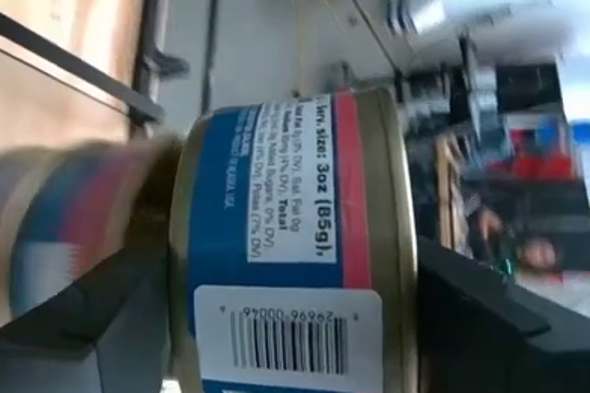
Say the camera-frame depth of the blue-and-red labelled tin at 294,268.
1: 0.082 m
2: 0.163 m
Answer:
1
